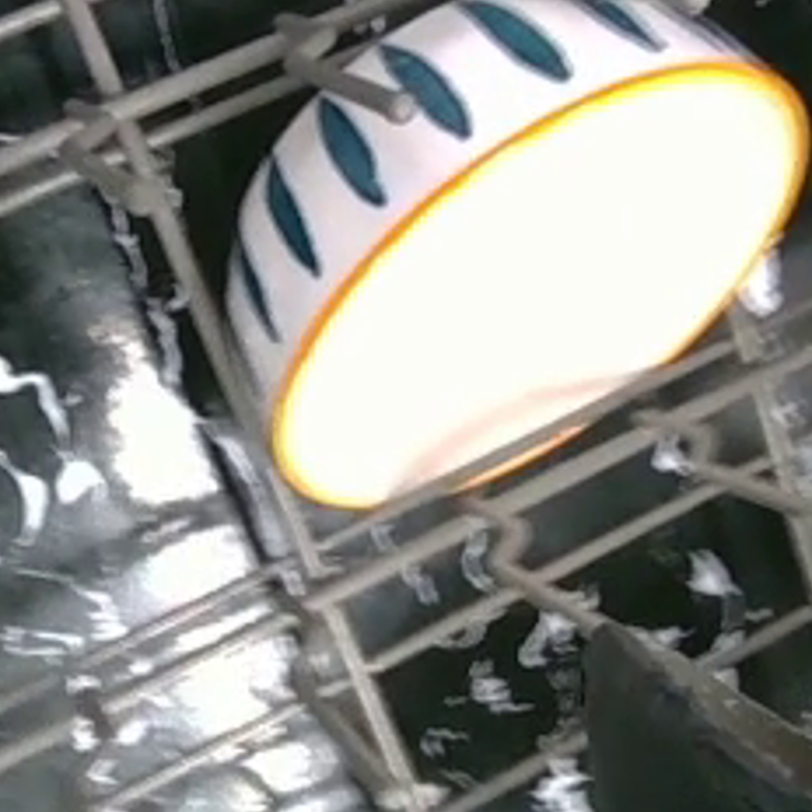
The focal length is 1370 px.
(1) 5.4 centimetres wide hole, the blue-and-white patterned bowl at pixel [460, 271] pass or not
Solution: no
(2) How far does the blue-and-white patterned bowl at pixel [460, 271] lie from the point of view of this shot, in cm? A rough figure will do. Digits only.
Solution: 23
